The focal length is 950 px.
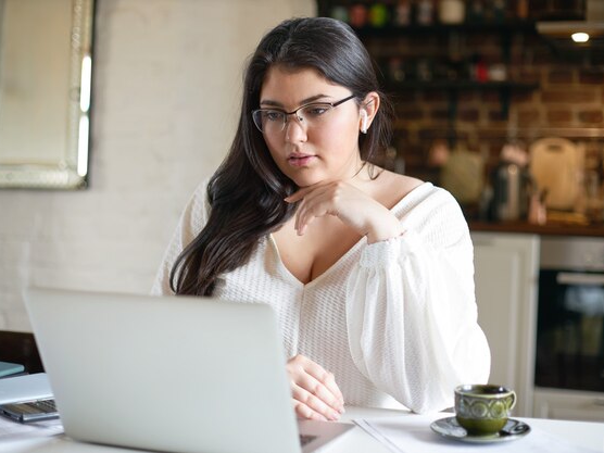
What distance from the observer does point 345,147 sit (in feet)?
6.05

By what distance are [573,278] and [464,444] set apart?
8.38 feet

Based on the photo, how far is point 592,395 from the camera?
369cm

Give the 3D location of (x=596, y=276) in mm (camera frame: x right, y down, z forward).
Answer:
(1132, 192, 3659)

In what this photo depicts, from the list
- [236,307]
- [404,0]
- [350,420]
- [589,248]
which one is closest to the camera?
[236,307]

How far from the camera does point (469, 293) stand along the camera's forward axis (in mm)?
1759

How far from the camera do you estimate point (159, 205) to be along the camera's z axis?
13.3 ft

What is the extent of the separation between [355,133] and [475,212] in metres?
2.37

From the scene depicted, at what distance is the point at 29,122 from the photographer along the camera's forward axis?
4.19 m

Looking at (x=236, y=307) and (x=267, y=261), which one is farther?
(x=267, y=261)

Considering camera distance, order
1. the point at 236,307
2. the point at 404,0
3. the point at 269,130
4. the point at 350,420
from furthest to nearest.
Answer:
the point at 404,0 > the point at 269,130 > the point at 350,420 > the point at 236,307

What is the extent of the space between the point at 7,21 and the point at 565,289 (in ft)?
8.71

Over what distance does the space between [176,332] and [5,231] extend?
3.37 metres

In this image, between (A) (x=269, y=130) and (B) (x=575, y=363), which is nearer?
(A) (x=269, y=130)

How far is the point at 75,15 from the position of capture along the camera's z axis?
13.5 ft

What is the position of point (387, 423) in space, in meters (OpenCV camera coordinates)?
(0.12, 0.29, 1.39)

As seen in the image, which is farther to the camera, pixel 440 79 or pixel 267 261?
pixel 440 79

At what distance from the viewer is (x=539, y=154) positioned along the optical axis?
4.18m

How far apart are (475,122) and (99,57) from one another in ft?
5.57

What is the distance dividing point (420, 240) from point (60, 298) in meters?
0.81

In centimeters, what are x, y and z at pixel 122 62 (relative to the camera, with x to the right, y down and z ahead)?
(-78, -71, 413)

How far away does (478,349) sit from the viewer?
5.56ft

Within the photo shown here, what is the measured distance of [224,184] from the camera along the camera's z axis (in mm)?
2035
